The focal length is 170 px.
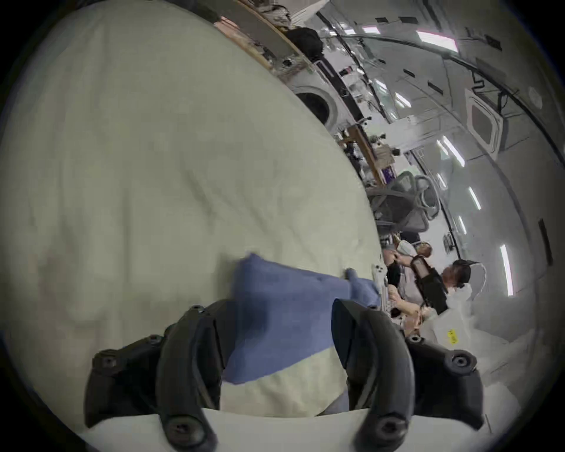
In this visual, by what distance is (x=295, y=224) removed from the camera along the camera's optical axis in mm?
259

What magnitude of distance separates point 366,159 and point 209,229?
1.641 metres

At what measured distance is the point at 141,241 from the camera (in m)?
0.096

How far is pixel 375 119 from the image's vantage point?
218.53 inches

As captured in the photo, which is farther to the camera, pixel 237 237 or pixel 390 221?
pixel 390 221

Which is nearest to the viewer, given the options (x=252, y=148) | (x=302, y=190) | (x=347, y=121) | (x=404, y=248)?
(x=252, y=148)

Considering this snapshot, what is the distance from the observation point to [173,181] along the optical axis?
12.8cm

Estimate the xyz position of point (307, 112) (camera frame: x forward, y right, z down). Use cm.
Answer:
(67.7, 11.6, -54.7)

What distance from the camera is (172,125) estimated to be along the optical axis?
0.135 meters

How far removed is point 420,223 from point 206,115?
1.456 m

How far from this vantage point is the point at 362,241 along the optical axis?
593mm

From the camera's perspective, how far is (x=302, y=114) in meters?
0.573

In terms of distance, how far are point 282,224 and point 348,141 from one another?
141.7cm

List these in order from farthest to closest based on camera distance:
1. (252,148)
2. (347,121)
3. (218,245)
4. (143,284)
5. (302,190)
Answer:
1. (347,121)
2. (302,190)
3. (252,148)
4. (218,245)
5. (143,284)

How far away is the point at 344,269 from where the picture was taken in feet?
1.191

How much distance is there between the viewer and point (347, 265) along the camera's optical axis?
38.8 cm

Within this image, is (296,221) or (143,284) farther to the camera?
(296,221)

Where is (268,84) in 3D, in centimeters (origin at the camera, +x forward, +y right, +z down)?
(42.0, -4.6, -46.5)

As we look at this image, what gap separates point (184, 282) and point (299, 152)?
1.166ft

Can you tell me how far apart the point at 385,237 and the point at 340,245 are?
3.791ft

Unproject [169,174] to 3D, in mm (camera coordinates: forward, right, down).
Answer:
(126, -103, -47)

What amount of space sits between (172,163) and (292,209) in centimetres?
18.5

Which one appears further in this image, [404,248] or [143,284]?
[404,248]
